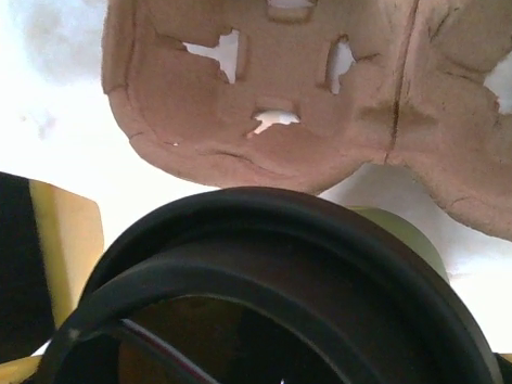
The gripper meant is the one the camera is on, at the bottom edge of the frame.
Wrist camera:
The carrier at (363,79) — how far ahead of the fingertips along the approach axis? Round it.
Approximately 8 cm.
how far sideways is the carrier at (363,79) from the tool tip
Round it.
Estimate: 3 cm right.
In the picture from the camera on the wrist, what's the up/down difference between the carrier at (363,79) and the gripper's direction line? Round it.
Go 5 cm up.
